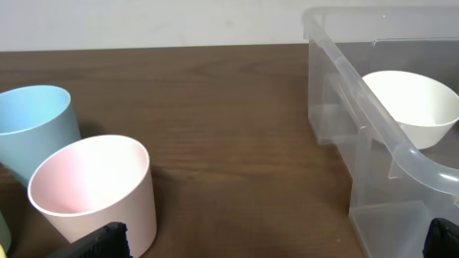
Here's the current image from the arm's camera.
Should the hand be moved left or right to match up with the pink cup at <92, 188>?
left
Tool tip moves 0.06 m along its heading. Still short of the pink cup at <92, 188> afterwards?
yes
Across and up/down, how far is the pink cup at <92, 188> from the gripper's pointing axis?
left 0.147 m, down 0.085 m
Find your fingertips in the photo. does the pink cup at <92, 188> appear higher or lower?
higher
